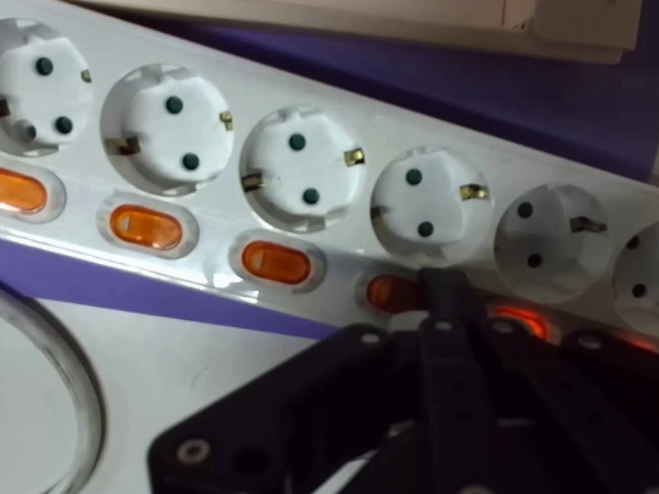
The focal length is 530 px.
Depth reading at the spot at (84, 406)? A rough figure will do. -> 210 mm.
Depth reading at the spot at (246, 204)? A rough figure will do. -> 165 mm.
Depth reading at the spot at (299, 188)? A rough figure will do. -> 180 mm.
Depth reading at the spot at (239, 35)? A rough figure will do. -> 191 mm.
